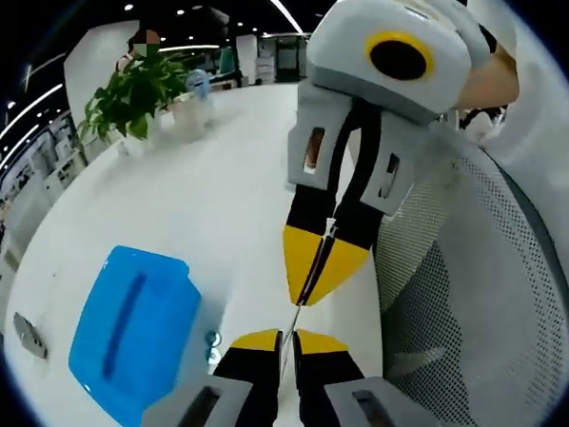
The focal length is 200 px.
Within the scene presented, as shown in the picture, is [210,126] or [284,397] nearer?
[284,397]

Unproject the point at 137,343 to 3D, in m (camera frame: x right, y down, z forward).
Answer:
(-0.162, 0.135, 0.138)

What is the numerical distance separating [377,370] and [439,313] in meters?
0.096

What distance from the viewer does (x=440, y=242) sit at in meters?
0.188

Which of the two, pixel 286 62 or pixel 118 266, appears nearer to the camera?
pixel 118 266

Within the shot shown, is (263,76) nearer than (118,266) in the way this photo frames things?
No

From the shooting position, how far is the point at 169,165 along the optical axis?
415mm

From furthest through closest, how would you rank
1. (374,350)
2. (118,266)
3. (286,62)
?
1. (286,62)
2. (118,266)
3. (374,350)

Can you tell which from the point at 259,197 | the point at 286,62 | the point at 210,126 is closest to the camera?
the point at 259,197

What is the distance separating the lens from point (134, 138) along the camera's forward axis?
1.478 ft

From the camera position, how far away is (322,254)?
10.5cm

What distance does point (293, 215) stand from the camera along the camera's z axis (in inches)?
4.11

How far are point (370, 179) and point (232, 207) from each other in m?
0.225

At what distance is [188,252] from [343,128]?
22.4 centimetres

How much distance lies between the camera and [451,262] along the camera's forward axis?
161 millimetres

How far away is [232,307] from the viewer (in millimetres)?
180

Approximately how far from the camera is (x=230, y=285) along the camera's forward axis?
7.82 inches

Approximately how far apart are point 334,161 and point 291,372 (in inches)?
6.57

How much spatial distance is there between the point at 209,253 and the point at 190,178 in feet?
0.657

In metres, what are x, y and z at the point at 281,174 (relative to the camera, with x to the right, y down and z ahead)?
(-0.006, -0.068, 0.346)

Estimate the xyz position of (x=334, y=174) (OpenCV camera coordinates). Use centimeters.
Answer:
(2.7, -2.1, 10.4)

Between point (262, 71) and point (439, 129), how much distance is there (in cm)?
618.9

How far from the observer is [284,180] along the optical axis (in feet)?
1.092
